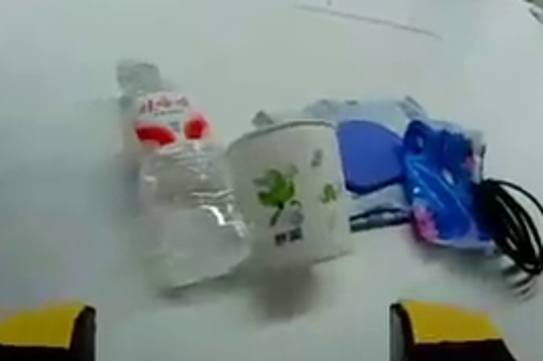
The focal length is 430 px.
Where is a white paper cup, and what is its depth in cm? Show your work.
Position in the image: (289, 181)
Edges: (278, 126), (303, 265)
Span in the image = sqrt((303 - 278)^2 + (265 - 126)^2) = 141 px
True span ≈ 8.3 cm
Depth = focal length * true span / span in the image = 430 * 8.3 / 141 = 25.3 cm
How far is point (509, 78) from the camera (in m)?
0.69
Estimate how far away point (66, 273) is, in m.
0.23
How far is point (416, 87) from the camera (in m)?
0.53
